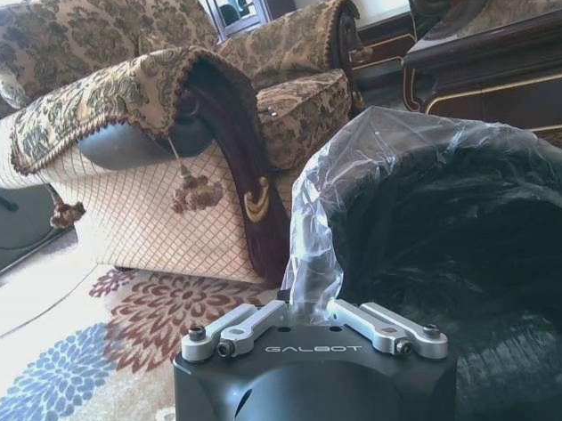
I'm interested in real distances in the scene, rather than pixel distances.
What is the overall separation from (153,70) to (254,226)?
435 mm

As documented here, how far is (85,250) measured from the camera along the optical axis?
142.0 centimetres

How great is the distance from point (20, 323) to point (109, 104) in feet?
3.969

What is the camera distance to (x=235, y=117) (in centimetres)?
85.4

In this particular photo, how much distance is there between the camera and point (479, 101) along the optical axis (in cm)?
67.6

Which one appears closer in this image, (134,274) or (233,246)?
(233,246)

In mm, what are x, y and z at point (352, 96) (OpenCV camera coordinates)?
(293, -468, 1442)

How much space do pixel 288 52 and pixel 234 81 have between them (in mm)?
669

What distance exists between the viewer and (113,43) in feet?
4.135

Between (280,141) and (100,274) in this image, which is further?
(100,274)

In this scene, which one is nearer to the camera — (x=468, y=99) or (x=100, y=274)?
(x=468, y=99)

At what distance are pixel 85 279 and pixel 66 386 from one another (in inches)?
25.74

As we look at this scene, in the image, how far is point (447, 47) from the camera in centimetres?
62.9

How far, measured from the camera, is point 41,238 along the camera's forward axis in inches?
85.15

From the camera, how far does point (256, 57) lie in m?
1.527

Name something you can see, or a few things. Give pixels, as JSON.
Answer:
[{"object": "bin", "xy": [443, 255]}]

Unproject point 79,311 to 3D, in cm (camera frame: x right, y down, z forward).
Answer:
(-75.2, 38.0, 130.2)

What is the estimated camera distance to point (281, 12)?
2.620 m
